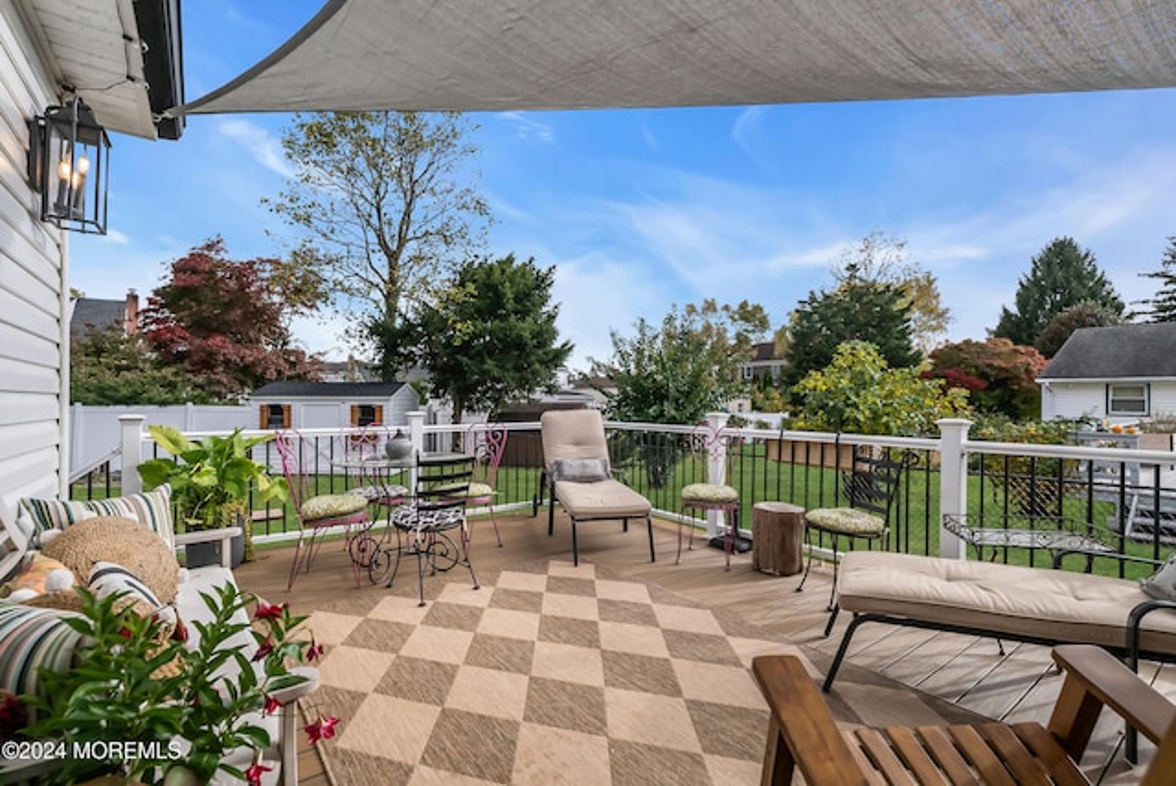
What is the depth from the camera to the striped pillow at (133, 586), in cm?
176.4
